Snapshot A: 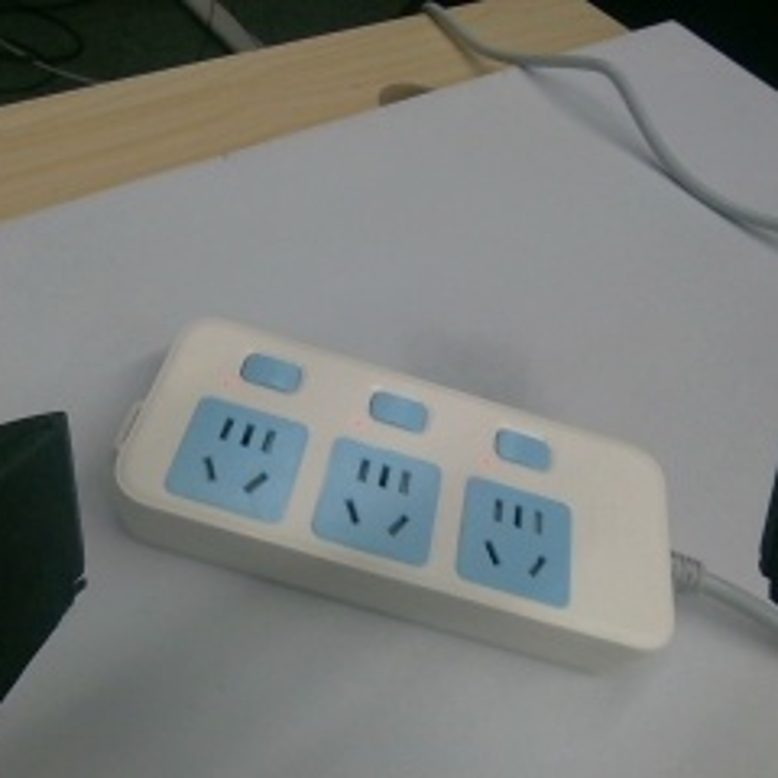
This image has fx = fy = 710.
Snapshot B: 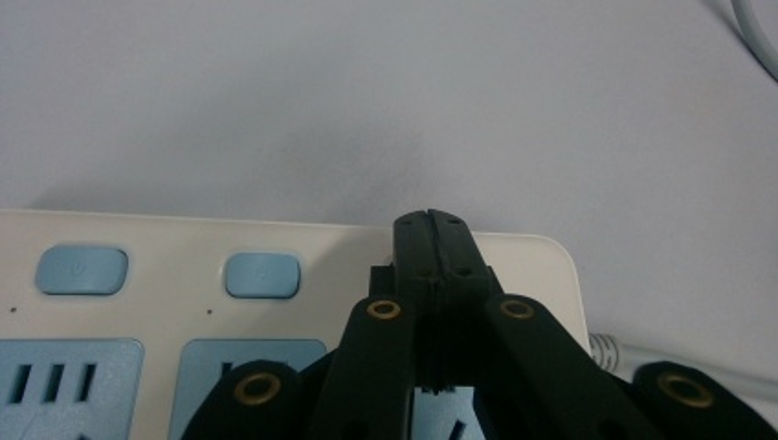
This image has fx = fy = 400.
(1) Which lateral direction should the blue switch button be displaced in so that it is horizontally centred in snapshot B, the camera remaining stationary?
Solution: Right.
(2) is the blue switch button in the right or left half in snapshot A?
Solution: Right.
